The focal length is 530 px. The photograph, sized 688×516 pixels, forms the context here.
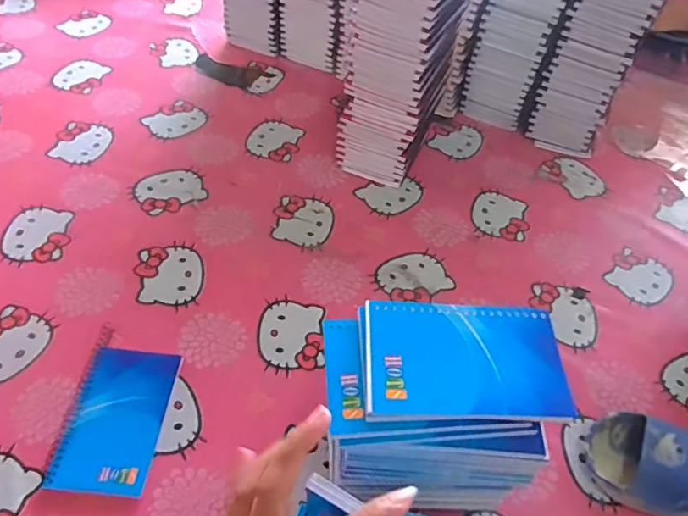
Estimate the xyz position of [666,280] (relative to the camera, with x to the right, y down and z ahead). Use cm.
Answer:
(38.8, 2.7, 62.4)

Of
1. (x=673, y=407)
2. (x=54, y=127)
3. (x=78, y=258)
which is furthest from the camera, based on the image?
(x=54, y=127)

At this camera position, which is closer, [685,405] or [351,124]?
[685,405]

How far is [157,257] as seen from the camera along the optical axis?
596mm

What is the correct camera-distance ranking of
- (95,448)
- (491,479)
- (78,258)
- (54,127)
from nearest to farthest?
(491,479) → (95,448) → (78,258) → (54,127)

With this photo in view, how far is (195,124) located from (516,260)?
0.48m

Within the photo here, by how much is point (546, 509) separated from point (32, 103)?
81.4cm

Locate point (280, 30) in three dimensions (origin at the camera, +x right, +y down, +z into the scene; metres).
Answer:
(-0.097, -0.353, 0.821)

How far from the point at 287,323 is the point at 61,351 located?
8.72 inches

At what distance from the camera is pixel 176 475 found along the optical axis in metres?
0.45

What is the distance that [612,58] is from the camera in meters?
0.65

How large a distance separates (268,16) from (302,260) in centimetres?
42.8

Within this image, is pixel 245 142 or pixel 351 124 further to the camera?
pixel 245 142

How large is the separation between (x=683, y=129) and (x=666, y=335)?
0.44 m

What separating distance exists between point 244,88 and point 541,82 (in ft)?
1.43

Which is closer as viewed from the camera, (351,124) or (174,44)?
(351,124)

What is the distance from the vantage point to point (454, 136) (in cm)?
76.6

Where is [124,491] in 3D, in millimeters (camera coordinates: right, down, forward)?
(-182, 193, 439)

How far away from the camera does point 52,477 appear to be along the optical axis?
1.444ft

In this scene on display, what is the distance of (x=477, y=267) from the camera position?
619mm

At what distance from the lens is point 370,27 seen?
0.56m

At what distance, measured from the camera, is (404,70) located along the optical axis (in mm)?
569

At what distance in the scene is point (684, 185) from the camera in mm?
736
